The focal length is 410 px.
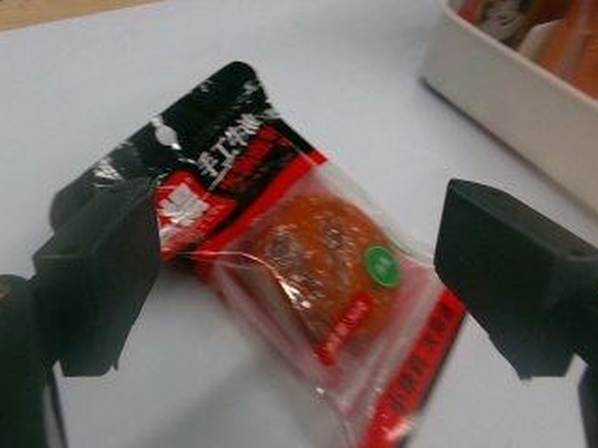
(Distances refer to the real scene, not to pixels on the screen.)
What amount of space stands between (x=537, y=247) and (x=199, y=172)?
0.412 ft

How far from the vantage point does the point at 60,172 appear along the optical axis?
0.581 ft

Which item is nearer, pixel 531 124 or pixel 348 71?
pixel 531 124

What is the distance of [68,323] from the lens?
0.07 metres

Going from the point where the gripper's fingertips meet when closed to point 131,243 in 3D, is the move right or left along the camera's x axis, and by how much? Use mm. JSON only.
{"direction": "left", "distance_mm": 33}

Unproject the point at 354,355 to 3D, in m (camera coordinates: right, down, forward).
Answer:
(0.018, 0.045, 0.139)

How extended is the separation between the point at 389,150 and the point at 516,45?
99 millimetres

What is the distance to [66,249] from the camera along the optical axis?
0.07 m

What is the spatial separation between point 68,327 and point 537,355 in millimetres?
87

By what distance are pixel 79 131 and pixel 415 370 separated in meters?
0.19

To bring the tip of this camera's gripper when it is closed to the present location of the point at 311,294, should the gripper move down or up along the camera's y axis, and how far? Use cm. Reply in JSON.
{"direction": "down", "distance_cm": 2.9}

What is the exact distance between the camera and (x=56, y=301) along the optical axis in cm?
6.8

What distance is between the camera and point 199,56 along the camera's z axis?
0.832 ft

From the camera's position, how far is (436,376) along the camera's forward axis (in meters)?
0.15

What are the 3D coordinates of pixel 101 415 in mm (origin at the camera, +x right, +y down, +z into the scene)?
(-63, 61, 124)

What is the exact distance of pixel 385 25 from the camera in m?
0.34

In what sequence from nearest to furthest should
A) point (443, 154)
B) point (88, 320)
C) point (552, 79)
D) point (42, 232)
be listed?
point (88, 320) → point (42, 232) → point (552, 79) → point (443, 154)

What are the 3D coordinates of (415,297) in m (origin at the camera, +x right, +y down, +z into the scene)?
(0.047, 0.030, 0.167)

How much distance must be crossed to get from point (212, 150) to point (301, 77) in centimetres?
11.6

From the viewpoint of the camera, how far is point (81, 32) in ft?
0.80

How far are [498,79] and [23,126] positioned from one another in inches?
9.96

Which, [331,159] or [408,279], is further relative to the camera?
[331,159]

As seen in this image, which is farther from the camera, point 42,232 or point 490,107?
point 490,107

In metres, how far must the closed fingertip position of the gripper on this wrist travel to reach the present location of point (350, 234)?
0.06

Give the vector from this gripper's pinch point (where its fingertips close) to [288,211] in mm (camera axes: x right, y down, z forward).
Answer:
(-2, 0, 52)

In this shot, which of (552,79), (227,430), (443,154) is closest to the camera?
(227,430)

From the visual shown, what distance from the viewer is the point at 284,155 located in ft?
0.60
